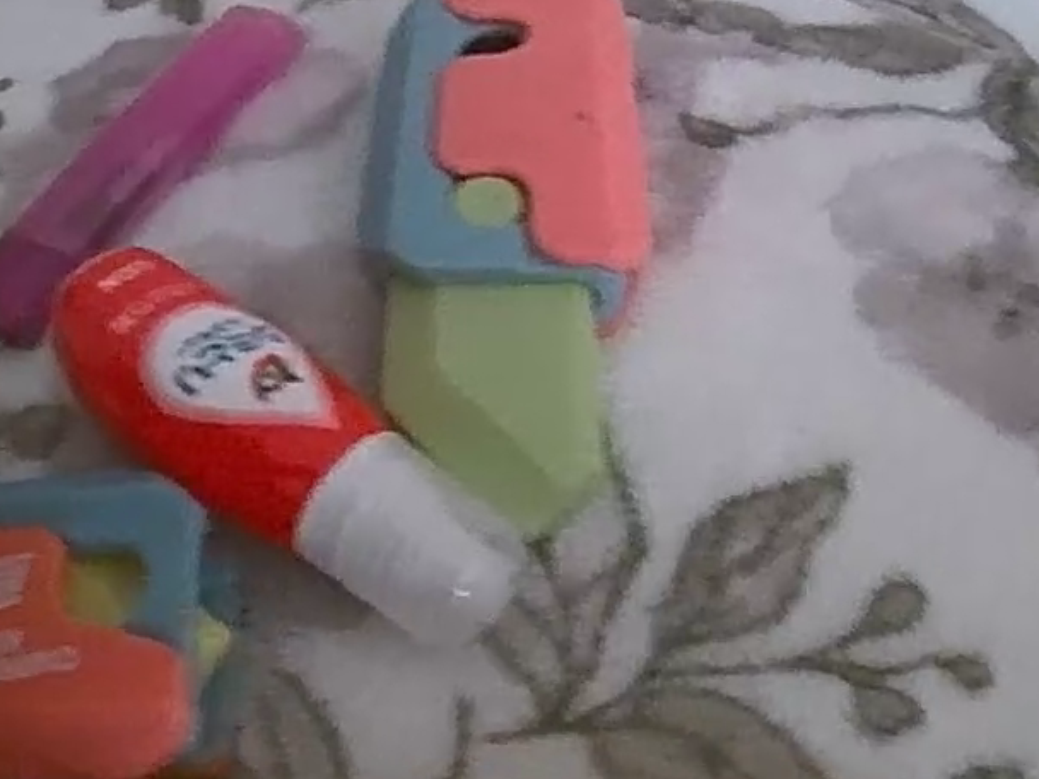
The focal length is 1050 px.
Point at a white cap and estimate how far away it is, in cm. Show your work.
Position in the image: (388, 523)
Endpoints: (325, 477), (501, 610)
Span in the image = sqrt((501 - 325)**2 + (610 - 477)**2) = 221 px
Real span ~ 2.6 cm
Depth = focal length * real span / span in the image = 1050 * 2.6 / 221 = 12.4 cm
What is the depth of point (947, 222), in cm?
16.2
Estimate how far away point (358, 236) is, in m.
0.148
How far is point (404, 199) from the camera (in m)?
0.144
